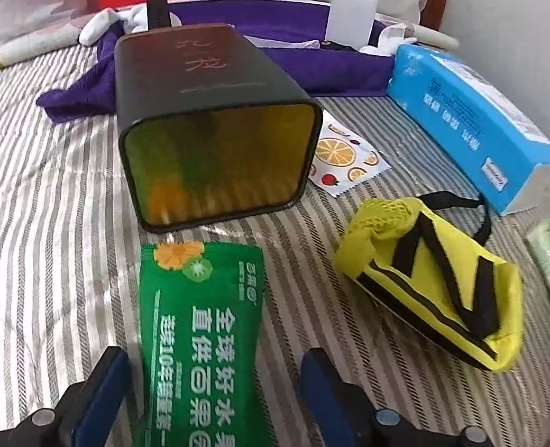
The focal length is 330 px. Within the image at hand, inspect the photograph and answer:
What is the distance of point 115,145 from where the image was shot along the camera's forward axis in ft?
0.610

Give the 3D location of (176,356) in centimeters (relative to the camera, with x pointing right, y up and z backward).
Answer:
(-3.4, -4.8, -10.5)

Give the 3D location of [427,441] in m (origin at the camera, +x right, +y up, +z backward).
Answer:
(0.045, -0.055, -0.067)

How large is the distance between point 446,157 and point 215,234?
200 mm

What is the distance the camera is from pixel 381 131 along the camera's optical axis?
0.239 m

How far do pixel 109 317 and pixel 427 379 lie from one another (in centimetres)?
14.2

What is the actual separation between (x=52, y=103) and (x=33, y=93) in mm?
100

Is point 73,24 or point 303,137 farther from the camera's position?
point 73,24

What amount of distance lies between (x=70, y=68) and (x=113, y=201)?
22.7cm

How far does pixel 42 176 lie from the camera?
162mm

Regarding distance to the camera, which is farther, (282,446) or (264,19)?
(264,19)

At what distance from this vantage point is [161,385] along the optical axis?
9.8 centimetres

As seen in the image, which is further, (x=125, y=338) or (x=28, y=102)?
(x=28, y=102)

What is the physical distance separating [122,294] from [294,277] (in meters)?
0.076

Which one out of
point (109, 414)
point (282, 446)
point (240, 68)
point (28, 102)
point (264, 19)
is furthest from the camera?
point (264, 19)

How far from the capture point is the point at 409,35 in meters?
0.477

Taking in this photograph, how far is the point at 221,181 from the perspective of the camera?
0.138 m

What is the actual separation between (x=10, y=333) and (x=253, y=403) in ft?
0.363

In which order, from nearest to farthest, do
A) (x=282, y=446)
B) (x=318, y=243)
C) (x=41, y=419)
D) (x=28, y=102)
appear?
(x=41, y=419)
(x=282, y=446)
(x=318, y=243)
(x=28, y=102)

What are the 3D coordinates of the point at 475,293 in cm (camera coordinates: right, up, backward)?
(10.3, -3.0, -14.0)

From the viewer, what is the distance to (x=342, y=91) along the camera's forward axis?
265 mm

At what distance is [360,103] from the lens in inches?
10.40

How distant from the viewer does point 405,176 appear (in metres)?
0.204
